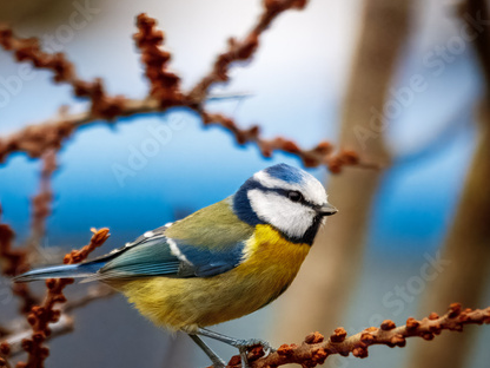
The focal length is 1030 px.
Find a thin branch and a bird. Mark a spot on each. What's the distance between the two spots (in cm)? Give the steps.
Thin branch: pixel (42, 201), depth ≈ 40.3 cm
Bird: pixel (216, 260), depth ≈ 37.5 cm
Offset in the image plane ≈ 7.1 cm
Depth offset = 40.3 − 37.5 = 2.8 cm
Straight-line distance = √(offset in the image plane² + depth offset²) = √(7.1² + 2.8²) = 7.6 cm
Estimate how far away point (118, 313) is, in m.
0.536
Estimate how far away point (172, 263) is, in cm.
38.0
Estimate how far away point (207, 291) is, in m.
0.373
